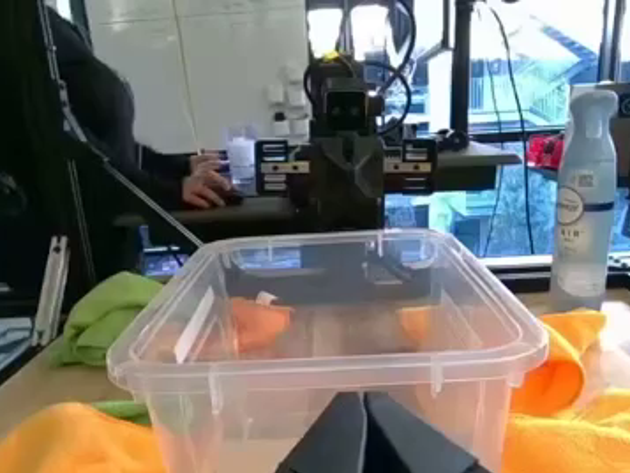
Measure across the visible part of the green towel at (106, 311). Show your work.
Physical span ≈ 12.2 cm
Endpoints: (68, 364), (135, 273)
Span in pixels = √((135 - 68)² + (364 - 273)²) = 113 px
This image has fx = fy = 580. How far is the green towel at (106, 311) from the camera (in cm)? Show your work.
Distance = focal length × physical span / span in pixels = 580 × 12.2 / 113 = 62.6 cm
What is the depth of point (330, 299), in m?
0.441
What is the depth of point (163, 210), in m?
0.753
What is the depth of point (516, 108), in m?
3.392
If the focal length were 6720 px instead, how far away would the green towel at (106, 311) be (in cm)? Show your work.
Distance = focal length × physical span / span in pixels = 6720 × 12.2 / 113 = 725.5 cm
